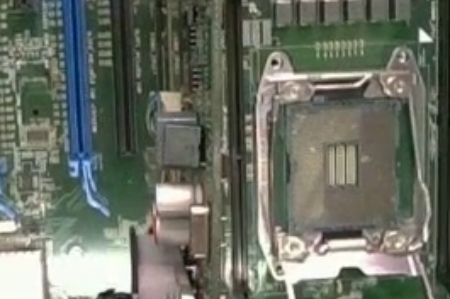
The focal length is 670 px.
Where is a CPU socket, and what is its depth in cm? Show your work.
Pixel: (337, 162)
Edges: (339, 72), (345, 267)
Apparent span = √((345 − 339)² + (267 − 72)²) = 195 px
Physical span ≈ 8.6 cm
Distance = focal length × physical span ÷ apparent span = 670 × 8.6 ÷ 195 = 29.5 cm
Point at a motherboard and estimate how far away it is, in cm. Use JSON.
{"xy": [16, 119], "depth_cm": 29.3}
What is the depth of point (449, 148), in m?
0.30
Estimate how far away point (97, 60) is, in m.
0.29
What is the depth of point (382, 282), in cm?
30.4
